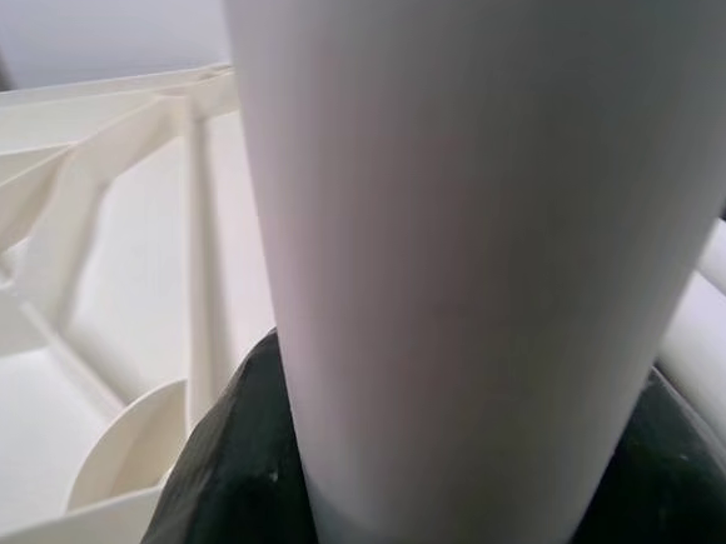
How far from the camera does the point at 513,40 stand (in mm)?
37

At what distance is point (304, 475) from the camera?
6.1 cm

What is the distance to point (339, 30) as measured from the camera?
0.039 m

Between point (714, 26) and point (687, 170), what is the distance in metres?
0.012

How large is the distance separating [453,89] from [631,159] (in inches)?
0.65

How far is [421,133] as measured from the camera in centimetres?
4.2

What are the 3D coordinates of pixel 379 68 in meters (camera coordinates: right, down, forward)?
(0.001, -0.016, 0.040)

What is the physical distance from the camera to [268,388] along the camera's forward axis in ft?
0.207

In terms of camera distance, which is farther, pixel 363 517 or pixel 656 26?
pixel 363 517

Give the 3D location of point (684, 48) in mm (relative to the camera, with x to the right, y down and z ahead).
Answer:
(25, -17, 38)

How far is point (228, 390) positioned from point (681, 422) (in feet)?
0.182

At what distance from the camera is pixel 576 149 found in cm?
4.1

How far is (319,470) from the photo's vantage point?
59mm

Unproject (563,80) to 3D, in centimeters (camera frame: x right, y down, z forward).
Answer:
(1.6, -1.5, 3.8)

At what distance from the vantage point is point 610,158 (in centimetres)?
4.2

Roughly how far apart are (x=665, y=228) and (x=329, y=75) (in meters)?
0.034

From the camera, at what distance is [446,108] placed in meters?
0.040
